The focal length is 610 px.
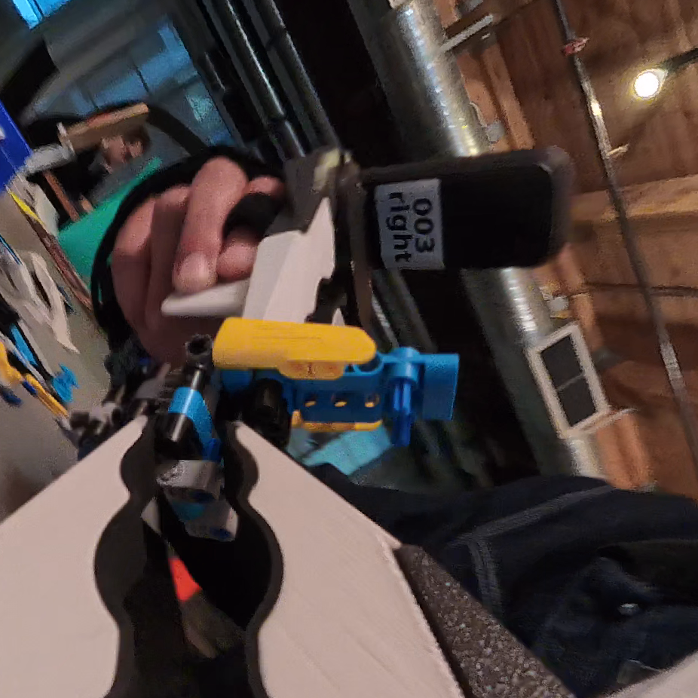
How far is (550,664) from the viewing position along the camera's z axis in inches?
12.95

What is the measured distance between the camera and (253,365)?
0.148 meters

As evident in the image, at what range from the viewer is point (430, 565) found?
92 millimetres

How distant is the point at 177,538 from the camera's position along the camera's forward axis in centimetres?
42.7

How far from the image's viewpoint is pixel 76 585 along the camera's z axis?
2.94 inches
